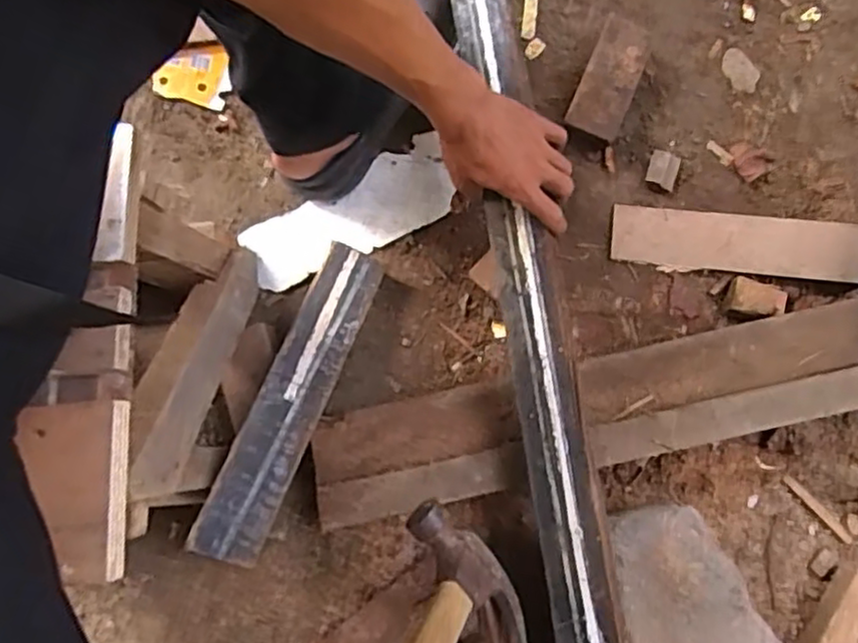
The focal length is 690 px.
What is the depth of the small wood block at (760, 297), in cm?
70.0
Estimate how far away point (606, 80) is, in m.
0.706
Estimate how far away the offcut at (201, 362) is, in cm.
60.2
